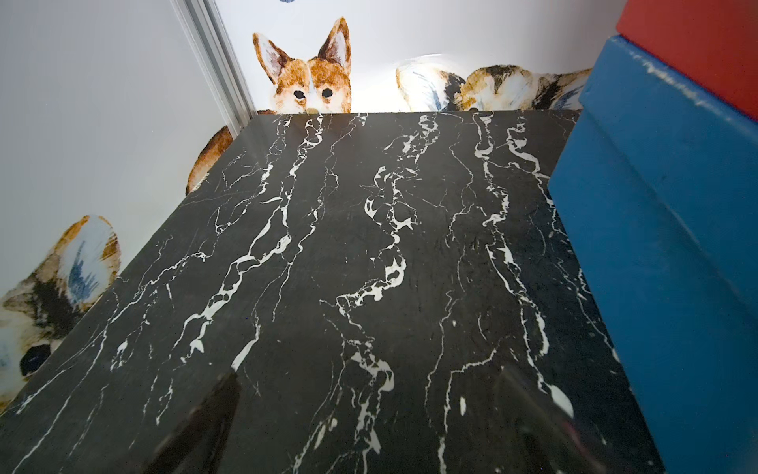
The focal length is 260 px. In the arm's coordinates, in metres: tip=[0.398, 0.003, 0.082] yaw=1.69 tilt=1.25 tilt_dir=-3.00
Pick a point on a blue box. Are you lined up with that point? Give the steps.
Blue box: pixel (664, 246)
Spot straight below the gripper: (380, 426)
Gap right in the picture ≈ 0.147 m
Gap up in the picture ≈ 0.057 m
Picture right, in the arm's axes = (cos(yaw), sin(yaw)) = (cos(1.69), sin(1.69)) = (-0.119, 0.993)
Picture up, in the arm's axes = (-sin(yaw), cos(yaw)) = (-0.993, -0.119)
Move = gap right × picture right + gap up × picture up = 0.147 × (-0.119, 0.993) + 0.057 × (-0.993, -0.119) = (-0.074, 0.139) m
New position = tip + move = (0.398, 0.003) + (-0.074, 0.139) = (0.324, 0.142) m
Distance to move = √((-0.074)² + 0.139²) = 0.157 m
Lined up (within 0.02 m)? 0.157 ≥ 0.02, so no
